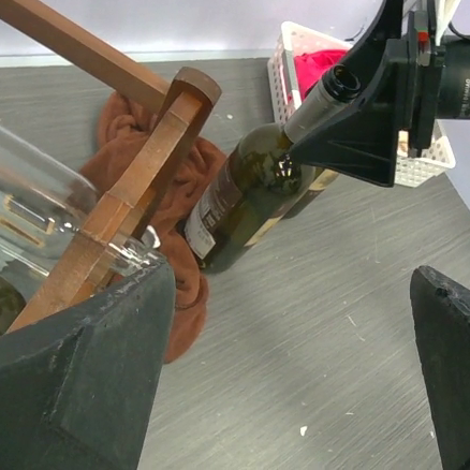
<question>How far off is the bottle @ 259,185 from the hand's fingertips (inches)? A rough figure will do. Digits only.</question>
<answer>10</answer>
